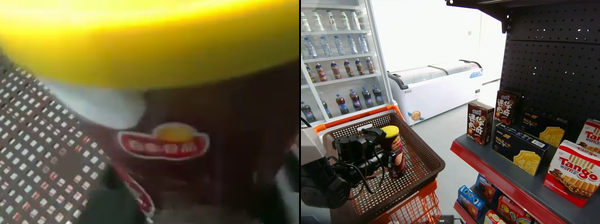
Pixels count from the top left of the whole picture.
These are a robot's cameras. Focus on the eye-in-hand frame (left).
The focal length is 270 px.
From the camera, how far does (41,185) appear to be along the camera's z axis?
0.839 ft

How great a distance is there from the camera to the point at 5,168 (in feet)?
0.888

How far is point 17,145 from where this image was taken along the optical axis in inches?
11.10

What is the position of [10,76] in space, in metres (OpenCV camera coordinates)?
(-0.159, -0.041, 0.331)

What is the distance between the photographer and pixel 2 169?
27.0cm

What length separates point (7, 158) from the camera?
0.903 ft

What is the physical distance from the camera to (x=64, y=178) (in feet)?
0.839

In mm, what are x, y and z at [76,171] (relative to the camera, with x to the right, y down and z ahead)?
(-67, 55, 257)

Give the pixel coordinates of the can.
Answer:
(227, 137)

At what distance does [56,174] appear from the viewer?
259 millimetres

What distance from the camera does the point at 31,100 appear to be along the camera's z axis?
0.308 meters
